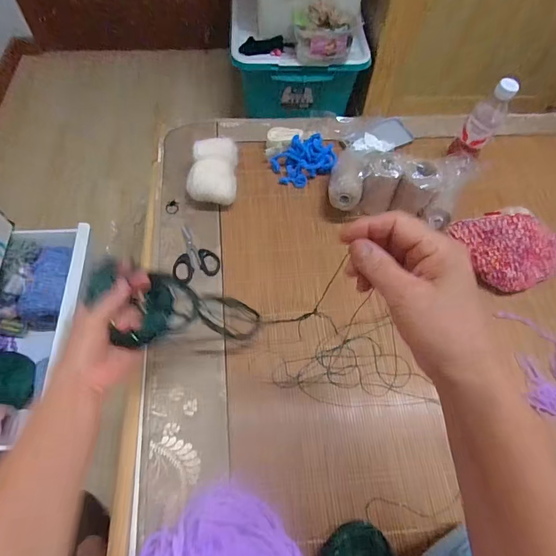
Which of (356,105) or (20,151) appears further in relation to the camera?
(20,151)

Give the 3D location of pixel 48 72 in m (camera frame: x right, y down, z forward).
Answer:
(-1.004, -0.899, 1.642)

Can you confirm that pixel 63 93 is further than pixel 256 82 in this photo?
Yes

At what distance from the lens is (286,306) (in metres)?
0.608

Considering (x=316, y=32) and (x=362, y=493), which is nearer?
(x=362, y=493)

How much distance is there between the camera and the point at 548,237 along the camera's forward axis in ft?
2.012

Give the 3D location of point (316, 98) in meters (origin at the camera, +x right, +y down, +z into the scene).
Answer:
(0.135, -0.638, 1.334)

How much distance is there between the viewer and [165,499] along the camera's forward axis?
0.478m

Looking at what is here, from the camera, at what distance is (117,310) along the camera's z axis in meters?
0.389

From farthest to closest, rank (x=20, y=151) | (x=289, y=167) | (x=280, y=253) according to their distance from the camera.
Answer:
1. (x=20, y=151)
2. (x=289, y=167)
3. (x=280, y=253)

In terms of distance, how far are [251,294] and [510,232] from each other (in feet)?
1.407

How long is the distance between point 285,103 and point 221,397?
3.813 ft

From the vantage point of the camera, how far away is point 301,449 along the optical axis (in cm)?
51.2

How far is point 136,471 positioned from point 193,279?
28.5 cm

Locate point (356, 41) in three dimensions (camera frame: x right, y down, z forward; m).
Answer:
(0.267, -0.801, 1.273)

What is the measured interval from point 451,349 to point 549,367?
45.3cm

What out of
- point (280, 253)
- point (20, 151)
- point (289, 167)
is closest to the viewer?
point (280, 253)

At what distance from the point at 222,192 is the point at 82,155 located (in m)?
1.235

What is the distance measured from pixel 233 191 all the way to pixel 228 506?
48.7 centimetres

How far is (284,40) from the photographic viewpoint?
123.9cm

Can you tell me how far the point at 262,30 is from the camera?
50.03 inches

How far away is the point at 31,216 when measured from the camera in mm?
1435

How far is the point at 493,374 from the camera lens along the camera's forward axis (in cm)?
23.4
